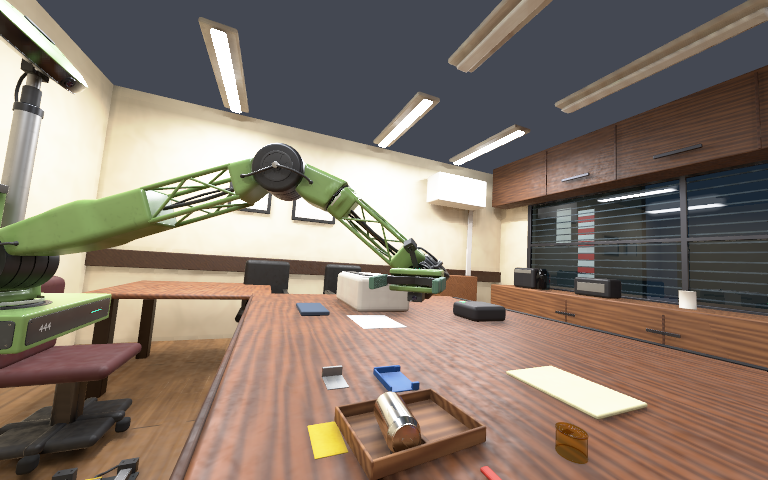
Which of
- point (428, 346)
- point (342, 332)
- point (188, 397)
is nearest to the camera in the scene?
point (428, 346)

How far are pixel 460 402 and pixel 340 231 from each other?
141.34 inches

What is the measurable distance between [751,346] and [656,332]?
54.1cm

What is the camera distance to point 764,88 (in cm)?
233.5

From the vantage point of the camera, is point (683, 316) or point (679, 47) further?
point (683, 316)

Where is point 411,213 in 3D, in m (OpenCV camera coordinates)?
(0.465, -0.448, 4.639)

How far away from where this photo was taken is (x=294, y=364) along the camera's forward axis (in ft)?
2.906

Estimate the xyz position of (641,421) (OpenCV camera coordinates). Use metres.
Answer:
(0.630, 0.444, 0.671)

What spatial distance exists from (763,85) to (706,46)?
0.882 meters

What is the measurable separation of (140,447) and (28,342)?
4.638 feet

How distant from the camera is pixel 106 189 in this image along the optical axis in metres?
3.124

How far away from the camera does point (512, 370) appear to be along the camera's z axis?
0.924m

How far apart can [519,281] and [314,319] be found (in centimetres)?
352.1

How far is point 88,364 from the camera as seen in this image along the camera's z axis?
1.425 metres

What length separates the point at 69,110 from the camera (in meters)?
2.575

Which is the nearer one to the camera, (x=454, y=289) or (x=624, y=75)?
(x=624, y=75)

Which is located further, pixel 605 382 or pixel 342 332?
pixel 342 332

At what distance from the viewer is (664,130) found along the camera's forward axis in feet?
9.576

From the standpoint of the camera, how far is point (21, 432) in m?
1.391

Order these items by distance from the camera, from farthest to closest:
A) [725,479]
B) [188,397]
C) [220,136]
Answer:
[220,136] > [188,397] > [725,479]

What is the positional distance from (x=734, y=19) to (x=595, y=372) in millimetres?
2716

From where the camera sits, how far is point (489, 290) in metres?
5.209

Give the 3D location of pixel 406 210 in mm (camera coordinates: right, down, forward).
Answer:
(378, -495, 4605)
